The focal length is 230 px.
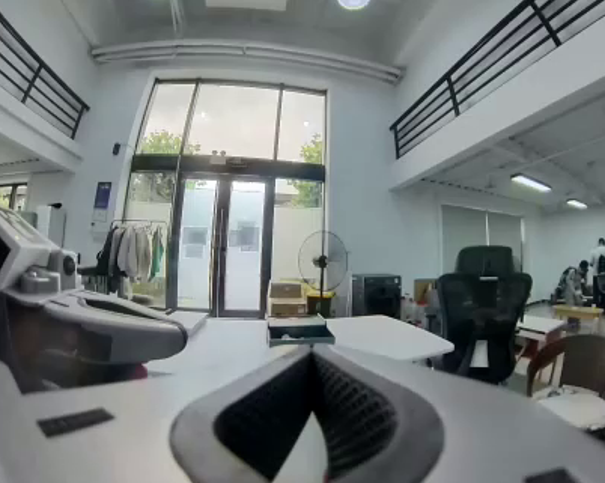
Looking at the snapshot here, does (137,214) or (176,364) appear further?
(137,214)

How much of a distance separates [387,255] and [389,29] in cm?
492.9

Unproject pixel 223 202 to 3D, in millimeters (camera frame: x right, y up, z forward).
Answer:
(-1414, 691, 3901)

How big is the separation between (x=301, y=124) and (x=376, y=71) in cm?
204.8

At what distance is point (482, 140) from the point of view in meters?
2.042

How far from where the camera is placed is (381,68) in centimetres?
383.9

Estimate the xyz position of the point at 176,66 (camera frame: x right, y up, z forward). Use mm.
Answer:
(-2591, 3490, 3551)

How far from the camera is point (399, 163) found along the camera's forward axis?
3.871m

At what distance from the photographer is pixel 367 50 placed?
4.064 metres

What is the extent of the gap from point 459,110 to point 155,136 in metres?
5.227

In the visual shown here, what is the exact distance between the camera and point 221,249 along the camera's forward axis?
3.864 m

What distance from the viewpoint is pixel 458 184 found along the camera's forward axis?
13.959 feet

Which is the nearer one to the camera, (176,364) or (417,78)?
(176,364)

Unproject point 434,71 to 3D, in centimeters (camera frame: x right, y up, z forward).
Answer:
(222.8, 289.5, 292.4)

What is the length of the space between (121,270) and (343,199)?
3832 mm

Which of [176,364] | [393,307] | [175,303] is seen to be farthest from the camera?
[175,303]

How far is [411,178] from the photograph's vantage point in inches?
139.77

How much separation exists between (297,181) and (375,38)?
3897 mm

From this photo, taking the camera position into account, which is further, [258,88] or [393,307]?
[258,88]

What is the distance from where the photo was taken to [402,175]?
3.788 m

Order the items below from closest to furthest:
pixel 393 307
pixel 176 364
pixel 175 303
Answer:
pixel 176 364 → pixel 393 307 → pixel 175 303

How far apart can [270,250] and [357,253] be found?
1.555m

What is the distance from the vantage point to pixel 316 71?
4098 millimetres
